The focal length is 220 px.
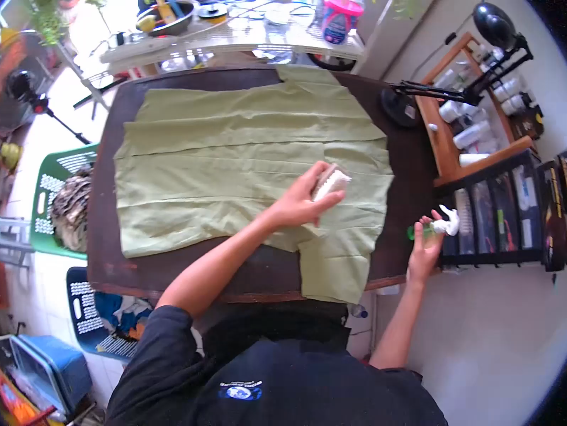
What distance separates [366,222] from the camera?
18.06 inches

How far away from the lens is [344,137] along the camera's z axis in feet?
1.66

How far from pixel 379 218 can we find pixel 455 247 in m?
0.25

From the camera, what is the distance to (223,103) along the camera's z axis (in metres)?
0.46

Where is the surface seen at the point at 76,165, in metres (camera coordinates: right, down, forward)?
(-0.895, -0.206, 0.605)

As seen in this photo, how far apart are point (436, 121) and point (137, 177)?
805 mm

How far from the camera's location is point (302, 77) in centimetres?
50.0

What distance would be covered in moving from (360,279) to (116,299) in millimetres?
1040

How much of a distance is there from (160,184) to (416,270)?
23.13 inches

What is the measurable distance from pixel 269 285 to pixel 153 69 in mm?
876

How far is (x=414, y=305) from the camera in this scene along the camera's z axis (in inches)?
15.57

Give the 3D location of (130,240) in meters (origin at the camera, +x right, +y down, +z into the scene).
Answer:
(-0.324, 0.060, 0.378)

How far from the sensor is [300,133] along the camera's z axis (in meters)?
0.49

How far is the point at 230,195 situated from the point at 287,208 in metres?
0.14

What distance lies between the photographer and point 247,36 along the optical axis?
459 mm

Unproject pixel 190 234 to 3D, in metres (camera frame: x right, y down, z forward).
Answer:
(-0.186, 0.043, 0.407)

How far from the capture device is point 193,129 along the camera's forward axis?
444 millimetres

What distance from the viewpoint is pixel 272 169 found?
0.47 meters
